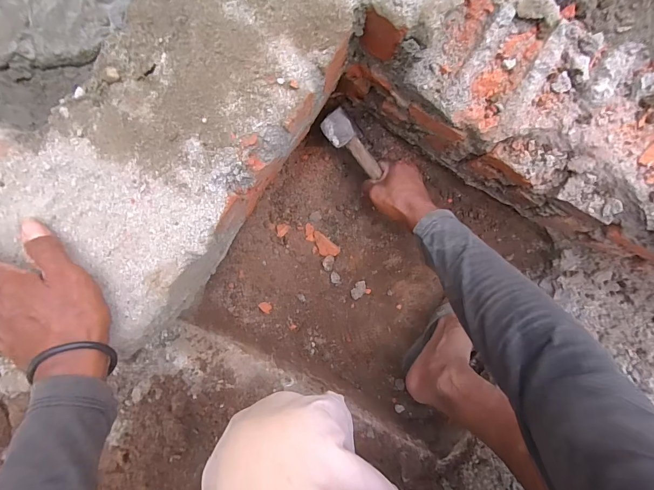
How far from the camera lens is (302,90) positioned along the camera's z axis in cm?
28.9

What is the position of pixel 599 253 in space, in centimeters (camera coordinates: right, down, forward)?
(41.8, 1.4, 52.7)

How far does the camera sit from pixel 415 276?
24.72 inches

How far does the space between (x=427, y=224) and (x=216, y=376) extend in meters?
0.374

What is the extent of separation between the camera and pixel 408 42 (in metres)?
0.305

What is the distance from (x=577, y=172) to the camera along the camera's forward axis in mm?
405

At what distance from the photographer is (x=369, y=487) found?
292 mm

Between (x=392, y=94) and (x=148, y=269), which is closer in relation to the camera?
(x=148, y=269)

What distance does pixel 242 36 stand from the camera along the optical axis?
0.914 ft

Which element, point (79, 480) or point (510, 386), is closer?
point (79, 480)

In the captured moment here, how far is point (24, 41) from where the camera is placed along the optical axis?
0.428 meters

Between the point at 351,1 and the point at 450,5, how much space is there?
0.266 ft

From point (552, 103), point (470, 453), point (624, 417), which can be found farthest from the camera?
point (470, 453)

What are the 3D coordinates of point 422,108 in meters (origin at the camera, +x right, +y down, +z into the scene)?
(0.112, -0.160, 0.401)

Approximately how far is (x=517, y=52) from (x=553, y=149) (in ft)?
0.388

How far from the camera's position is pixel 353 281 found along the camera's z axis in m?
0.618

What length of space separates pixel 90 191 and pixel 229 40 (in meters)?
0.170

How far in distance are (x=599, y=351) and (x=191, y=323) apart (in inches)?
19.17

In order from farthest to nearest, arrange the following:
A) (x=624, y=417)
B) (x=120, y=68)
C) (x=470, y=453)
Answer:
1. (x=470, y=453)
2. (x=120, y=68)
3. (x=624, y=417)

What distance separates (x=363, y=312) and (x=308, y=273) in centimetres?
12.4

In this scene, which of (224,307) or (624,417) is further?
(224,307)

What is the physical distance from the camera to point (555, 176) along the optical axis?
1.414ft

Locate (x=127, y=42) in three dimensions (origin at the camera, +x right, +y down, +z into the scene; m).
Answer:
(-0.159, -0.161, 0.273)
